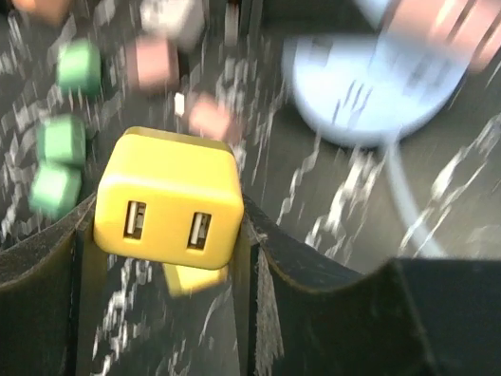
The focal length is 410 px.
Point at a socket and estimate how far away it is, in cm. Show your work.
Pixel: (357, 86)
Opposite edges: (291, 93), (454, 87)
Span in the image = sqrt((454 - 291)**2 + (93 - 87)**2) = 163 px
True span ~ 9.9 cm
Depth = focal length * true span / span in the image = 410 * 9.9 / 163 = 24.9 cm
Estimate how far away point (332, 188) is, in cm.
32.3
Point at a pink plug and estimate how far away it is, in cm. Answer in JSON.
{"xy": [457, 10], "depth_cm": 19.1}
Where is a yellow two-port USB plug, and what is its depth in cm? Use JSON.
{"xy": [168, 195], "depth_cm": 11.1}
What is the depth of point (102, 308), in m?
0.387
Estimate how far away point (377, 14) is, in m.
0.228
